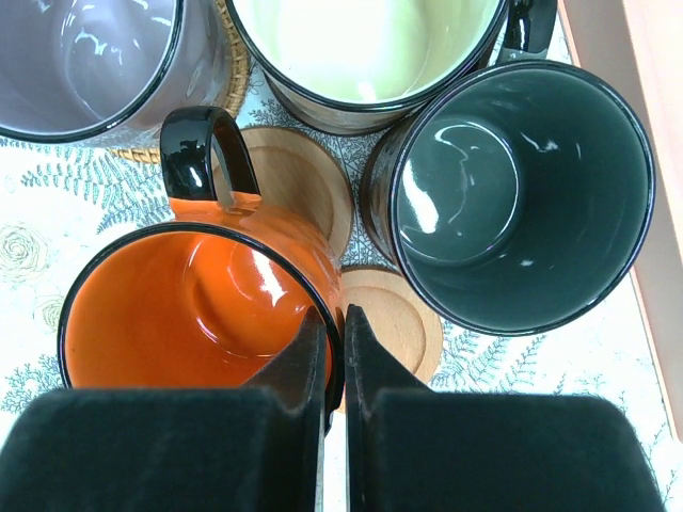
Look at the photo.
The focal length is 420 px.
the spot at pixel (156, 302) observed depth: 16 cm
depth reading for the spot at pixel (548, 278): 17 cm
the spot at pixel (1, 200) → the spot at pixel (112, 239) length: 6 cm
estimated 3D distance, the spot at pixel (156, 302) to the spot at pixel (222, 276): 3 cm
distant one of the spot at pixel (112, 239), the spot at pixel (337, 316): the spot at pixel (112, 239)
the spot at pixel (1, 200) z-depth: 22 cm
